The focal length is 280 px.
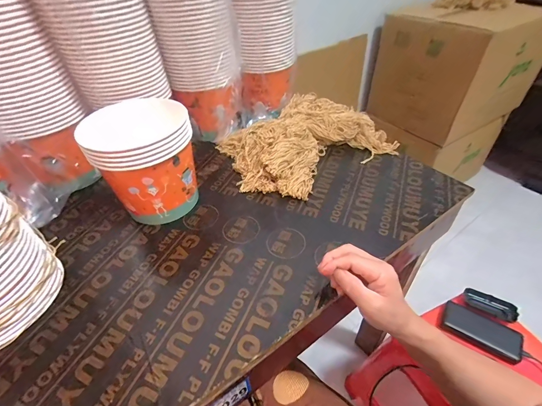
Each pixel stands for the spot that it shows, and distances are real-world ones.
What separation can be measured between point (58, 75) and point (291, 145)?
1.396 ft

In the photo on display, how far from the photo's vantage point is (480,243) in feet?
5.75

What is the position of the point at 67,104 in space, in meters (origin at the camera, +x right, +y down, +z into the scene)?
(-0.370, -0.179, 0.513)

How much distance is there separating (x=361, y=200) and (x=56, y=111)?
572mm

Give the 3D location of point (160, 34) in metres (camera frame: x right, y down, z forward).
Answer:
(-0.204, -0.312, 0.523)

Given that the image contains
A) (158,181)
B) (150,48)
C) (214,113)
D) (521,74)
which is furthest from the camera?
(521,74)

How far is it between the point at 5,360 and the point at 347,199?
1.760 ft

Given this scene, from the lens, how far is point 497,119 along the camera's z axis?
1515 millimetres

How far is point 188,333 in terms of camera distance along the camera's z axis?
0.36 metres

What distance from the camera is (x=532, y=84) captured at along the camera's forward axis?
155.9 centimetres

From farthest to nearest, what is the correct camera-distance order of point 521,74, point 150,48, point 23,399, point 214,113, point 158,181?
point 521,74, point 214,113, point 150,48, point 158,181, point 23,399

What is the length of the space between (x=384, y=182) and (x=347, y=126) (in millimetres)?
164

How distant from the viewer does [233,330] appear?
361 mm

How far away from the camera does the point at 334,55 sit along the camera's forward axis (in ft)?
4.47

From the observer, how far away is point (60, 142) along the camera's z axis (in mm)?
522

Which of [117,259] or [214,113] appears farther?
[214,113]

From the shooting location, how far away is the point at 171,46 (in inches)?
21.13

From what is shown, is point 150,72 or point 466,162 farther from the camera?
point 466,162

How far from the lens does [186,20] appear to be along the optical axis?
516mm

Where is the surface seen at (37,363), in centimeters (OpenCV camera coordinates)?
(-28.1, 19.3, 33.9)

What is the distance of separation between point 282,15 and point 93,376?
669 millimetres

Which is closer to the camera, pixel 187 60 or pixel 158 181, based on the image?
pixel 158 181

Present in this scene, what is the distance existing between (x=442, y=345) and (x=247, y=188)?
0.39 metres
